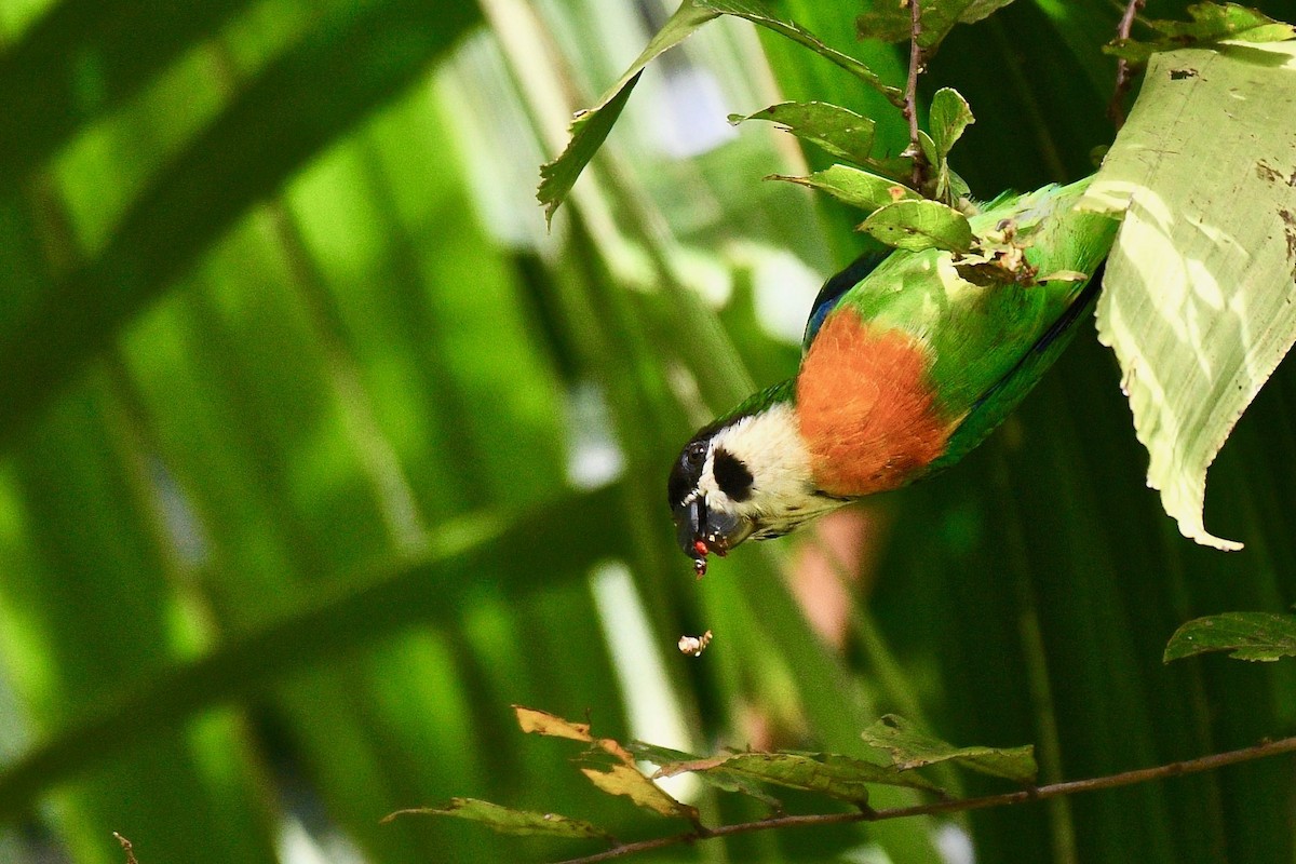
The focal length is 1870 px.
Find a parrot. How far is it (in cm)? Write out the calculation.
Pixel: (895, 372)
Endpoints: (678, 539), (1109, 216)
Size in pixels = sqrt((1109 - 678)^2 + (539 - 216)^2) = 539 px
True size ≈ 15.4 cm
Depth = focal length * true size / size in pixels = 1870 * 15.4 / 539 = 53.4 cm
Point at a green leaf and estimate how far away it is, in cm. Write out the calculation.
Pixel: (806, 771)
Endpoints: (661, 766), (939, 790)
Size in pixels = sqrt((939 - 661)^2 + (790 - 766)^2) = 279 px
True size ≈ 6.9 cm
Depth = focal length * true size / size in pixels = 1870 * 6.9 / 279 = 46.2 cm
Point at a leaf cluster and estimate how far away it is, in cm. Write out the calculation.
Pixel: (737, 772)
Endpoints: (389, 819), (1031, 757)
Size in pixels = sqrt((1031 - 389)^2 + (819 - 757)^2) = 645 px
True size ≈ 16.3 cm
Depth = focal length * true size / size in pixels = 1870 * 16.3 / 645 = 47.3 cm
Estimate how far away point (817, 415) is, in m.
0.536
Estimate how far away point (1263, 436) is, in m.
0.569
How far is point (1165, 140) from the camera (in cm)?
43.5
